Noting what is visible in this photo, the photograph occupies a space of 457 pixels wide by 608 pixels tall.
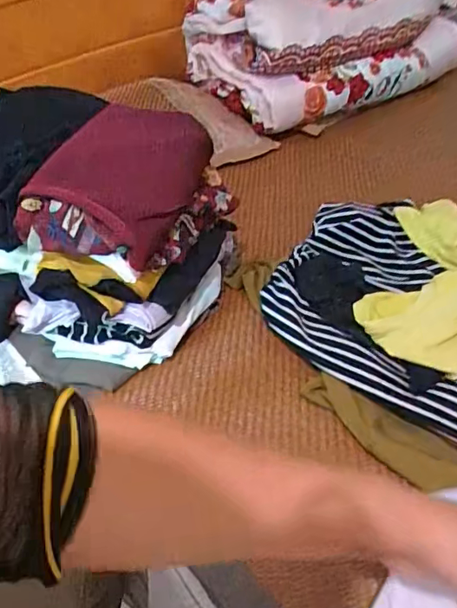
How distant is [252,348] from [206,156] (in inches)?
10.59

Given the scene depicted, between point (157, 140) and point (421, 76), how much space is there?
2.860 ft

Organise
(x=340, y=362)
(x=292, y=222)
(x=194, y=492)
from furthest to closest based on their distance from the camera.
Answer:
(x=292, y=222) → (x=340, y=362) → (x=194, y=492)

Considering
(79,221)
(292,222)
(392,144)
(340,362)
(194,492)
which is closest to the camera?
(194,492)

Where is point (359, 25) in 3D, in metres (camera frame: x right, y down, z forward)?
(0.281, -0.601, 1.158)

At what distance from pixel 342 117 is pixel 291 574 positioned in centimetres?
98.1

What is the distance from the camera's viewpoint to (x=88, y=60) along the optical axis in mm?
1265

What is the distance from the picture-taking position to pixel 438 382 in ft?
2.029

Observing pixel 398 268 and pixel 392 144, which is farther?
pixel 392 144

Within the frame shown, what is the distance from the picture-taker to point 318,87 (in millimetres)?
1108

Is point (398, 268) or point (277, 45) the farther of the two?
point (277, 45)

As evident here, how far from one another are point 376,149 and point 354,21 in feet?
0.886

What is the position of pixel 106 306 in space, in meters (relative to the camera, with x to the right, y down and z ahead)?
(-0.153, 0.003, 0.633)

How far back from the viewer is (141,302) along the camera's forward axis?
0.629 meters

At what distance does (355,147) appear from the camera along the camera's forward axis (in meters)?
1.185

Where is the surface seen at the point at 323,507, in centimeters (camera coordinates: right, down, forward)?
(5.2, 11.2, 27.8)

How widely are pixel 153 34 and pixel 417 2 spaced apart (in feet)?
1.957

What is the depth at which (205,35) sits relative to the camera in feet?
3.820

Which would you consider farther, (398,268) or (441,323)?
(398,268)

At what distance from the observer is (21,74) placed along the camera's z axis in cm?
117.1

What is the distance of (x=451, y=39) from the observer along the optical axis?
1.285 metres

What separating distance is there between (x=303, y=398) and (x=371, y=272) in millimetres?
269

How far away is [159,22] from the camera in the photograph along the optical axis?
4.344ft
